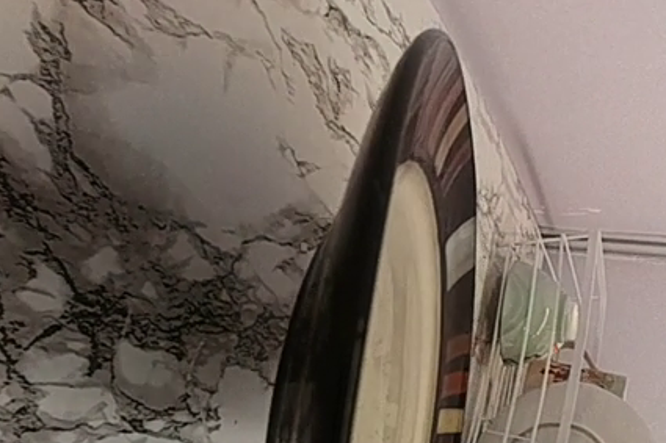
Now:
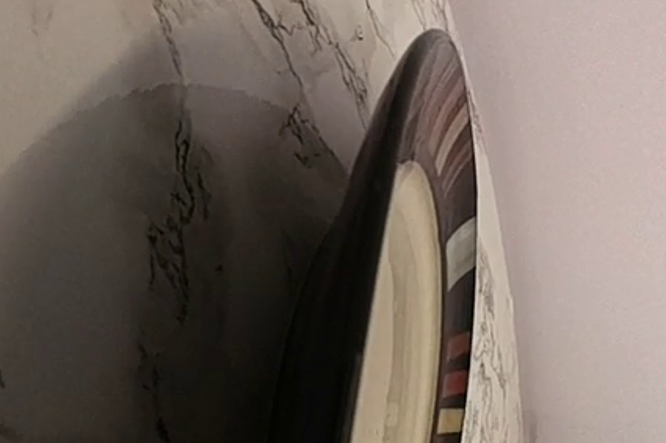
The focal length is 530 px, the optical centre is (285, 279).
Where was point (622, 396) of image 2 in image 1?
[616, 99]
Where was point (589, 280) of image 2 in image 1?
out of view
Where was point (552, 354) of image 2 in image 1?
[506, 45]
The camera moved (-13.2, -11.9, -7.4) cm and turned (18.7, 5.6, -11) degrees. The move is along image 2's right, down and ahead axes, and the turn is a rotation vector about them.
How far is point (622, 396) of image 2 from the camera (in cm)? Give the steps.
Match in image 1: (616, 99)
Lens distortion: too large to triangulate
Depth ≈ 58.8 cm
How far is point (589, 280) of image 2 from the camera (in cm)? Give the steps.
Match in image 1: out of view, so can't triangulate
Depth ≈ 45.9 cm
